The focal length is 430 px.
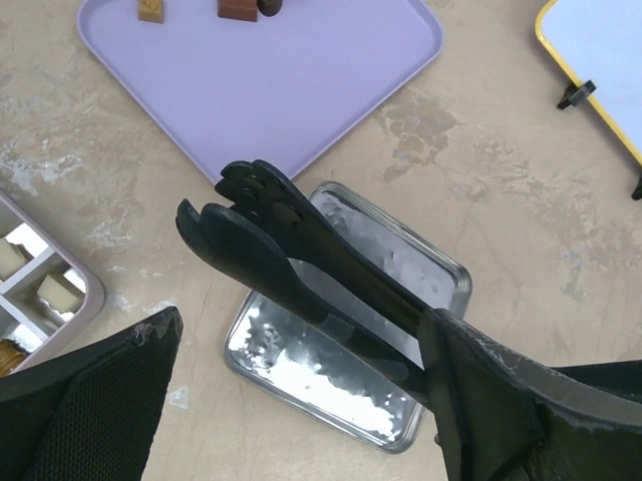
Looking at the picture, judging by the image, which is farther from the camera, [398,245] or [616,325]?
[616,325]

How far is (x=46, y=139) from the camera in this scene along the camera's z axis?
0.339 meters

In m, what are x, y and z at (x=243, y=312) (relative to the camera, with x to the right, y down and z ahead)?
(-0.064, 0.059, 0.355)

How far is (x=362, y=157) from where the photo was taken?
0.420 metres

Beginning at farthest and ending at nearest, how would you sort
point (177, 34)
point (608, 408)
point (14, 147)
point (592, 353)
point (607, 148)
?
point (607, 148) → point (592, 353) → point (177, 34) → point (14, 147) → point (608, 408)

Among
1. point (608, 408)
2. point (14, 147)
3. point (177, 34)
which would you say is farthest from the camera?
point (177, 34)

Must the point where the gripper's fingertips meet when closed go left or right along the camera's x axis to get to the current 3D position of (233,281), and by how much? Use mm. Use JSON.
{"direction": "left", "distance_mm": 69}

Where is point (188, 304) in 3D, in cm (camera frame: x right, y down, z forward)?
(-10.7, 5.1, 34.8)

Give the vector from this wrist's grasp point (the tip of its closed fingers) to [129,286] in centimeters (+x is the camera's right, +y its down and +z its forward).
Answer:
(-14.5, 0.9, 19.0)

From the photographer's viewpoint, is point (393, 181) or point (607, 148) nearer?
point (393, 181)

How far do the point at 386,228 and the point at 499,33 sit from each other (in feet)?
0.967

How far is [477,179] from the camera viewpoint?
457 millimetres

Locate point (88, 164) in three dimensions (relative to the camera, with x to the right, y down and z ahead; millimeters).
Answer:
(-184, -60, 345)

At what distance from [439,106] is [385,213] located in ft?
0.485

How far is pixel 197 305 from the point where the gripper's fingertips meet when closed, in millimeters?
225

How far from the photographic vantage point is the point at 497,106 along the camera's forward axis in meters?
0.485

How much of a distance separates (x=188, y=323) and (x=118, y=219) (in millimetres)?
99

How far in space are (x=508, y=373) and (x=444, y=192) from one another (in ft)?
1.213

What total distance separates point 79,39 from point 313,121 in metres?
0.206

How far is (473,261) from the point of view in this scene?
0.438 metres

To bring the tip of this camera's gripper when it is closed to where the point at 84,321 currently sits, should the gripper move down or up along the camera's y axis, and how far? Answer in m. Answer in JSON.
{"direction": "down", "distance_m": 0.031}

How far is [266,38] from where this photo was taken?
409 millimetres

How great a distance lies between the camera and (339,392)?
1.201 feet

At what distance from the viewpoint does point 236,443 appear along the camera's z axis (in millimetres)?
340

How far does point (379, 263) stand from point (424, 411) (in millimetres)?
142

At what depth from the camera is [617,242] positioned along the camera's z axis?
1.651 feet
